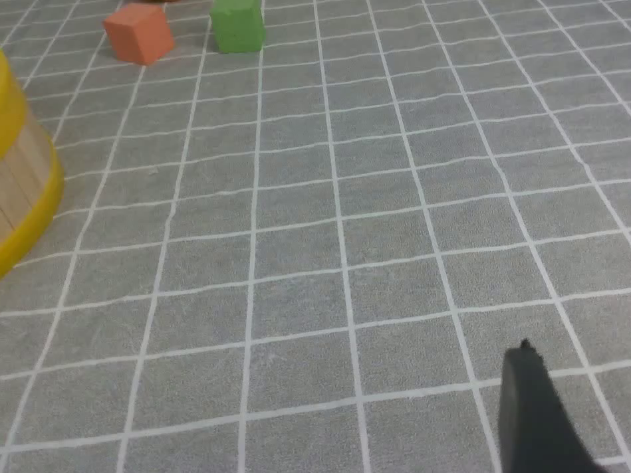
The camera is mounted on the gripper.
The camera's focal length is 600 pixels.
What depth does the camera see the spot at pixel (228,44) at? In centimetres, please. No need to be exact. about 51 centimetres
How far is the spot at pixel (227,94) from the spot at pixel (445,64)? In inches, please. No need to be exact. about 7 inches
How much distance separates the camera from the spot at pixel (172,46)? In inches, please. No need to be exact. about 21 inches
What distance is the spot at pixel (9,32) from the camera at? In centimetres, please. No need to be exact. about 62 centimetres
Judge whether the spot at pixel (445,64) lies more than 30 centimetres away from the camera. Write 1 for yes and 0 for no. 1
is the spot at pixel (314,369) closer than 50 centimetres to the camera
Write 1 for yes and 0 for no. 1
